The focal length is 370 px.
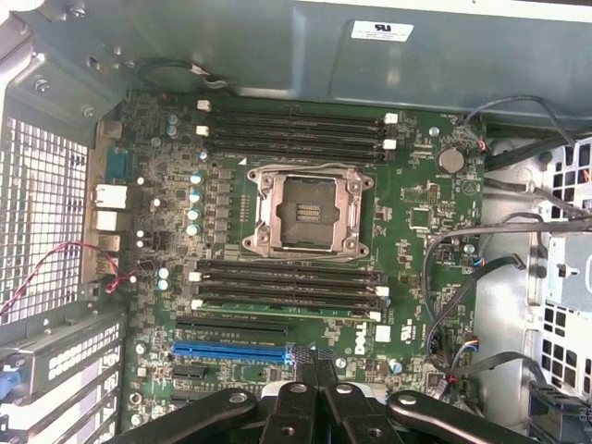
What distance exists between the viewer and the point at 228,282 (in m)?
0.301

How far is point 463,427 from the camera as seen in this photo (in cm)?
8.3

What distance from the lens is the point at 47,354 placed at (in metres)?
0.204

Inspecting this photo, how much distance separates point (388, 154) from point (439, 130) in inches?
2.06

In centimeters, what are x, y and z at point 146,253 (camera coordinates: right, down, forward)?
(-12.4, 2.3, 30.3)

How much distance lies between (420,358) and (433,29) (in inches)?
9.64

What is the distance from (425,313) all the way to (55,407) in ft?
0.886

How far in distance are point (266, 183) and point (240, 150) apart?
3.7 centimetres

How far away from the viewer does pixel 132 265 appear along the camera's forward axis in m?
0.302

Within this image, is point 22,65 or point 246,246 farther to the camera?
point 246,246

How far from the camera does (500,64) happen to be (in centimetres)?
22.0

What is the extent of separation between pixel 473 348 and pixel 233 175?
0.781 feet

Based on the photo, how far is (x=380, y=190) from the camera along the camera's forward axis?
304 millimetres

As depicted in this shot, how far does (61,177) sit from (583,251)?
0.335 m

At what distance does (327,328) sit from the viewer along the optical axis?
0.995ft

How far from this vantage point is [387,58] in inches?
8.84

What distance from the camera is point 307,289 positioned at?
11.84 inches

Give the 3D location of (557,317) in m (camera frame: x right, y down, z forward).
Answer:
(0.216, 0.075, 0.296)

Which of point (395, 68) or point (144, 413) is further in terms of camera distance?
point (144, 413)

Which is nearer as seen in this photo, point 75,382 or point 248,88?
point 75,382

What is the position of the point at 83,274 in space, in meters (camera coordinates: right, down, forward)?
(-0.158, 0.036, 0.269)

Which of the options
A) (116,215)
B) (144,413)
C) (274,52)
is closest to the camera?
(274,52)

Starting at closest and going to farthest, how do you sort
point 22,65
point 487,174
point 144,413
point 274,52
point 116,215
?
1. point 22,65
2. point 274,52
3. point 116,215
4. point 144,413
5. point 487,174
